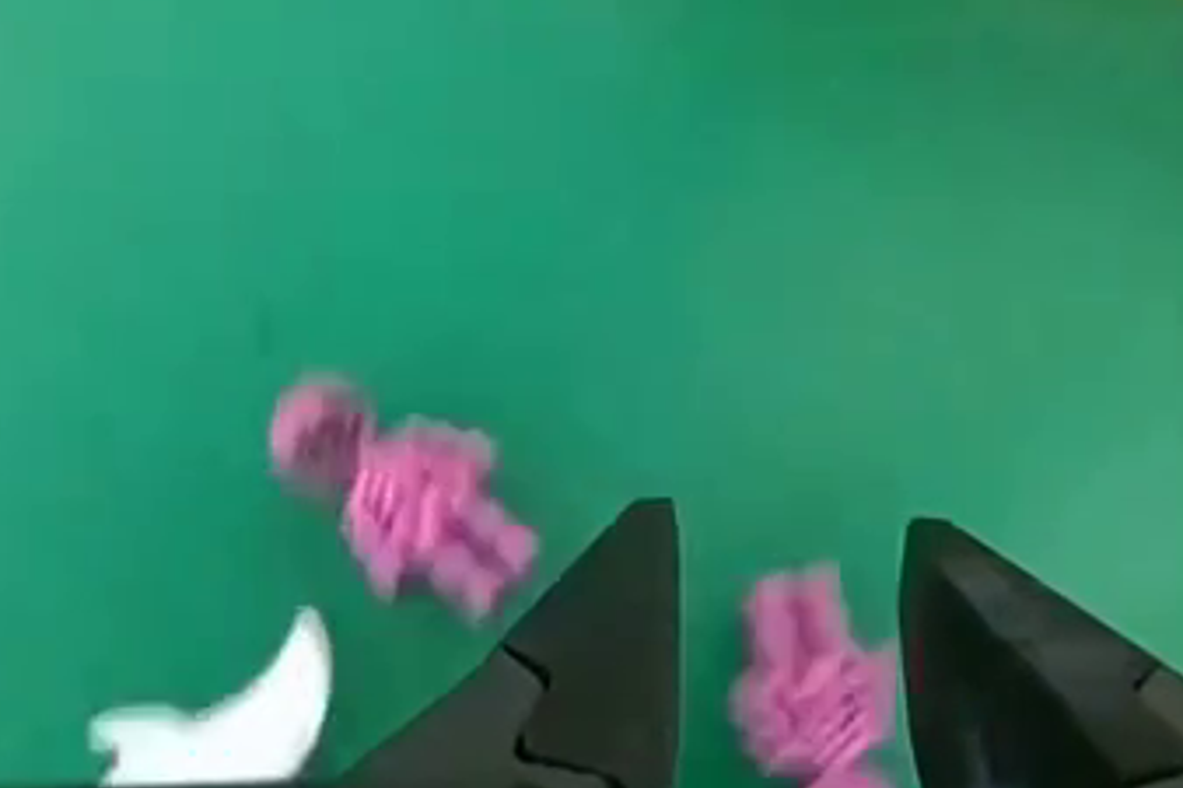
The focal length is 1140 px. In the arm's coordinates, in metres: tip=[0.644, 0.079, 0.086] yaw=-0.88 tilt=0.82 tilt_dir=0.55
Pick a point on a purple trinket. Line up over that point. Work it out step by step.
Purple trinket: pixel (817, 740)
Spot straight below the gripper: (721, 655)
Error right in the image ≈ 0.010 m
Error up in the image ≈ -0.011 m
Image right, in the arm's axes = (cos(yaw), sin(yaw)) = (cos(-0.88), sin(-0.88)) = (0.637, -0.771)
Image up, in the arm's axes = (-sin(yaw), cos(yaw)) = (0.771, 0.637)
Move = error right × image right + error up × image up = 0.010 × (0.637, -0.771) + (-0.011) × (0.771, 0.637) = (-0.002, -0.015) m
Target = tip + move = (0.644, 0.079) + (-0.002, -0.015) = (0.642, 0.064) m
Distance to move = √((-0.002)² + (-0.015)²) = 0.015 m
Lined up before the move (within 0.02 m)? 0.015 < 0.02, so yes
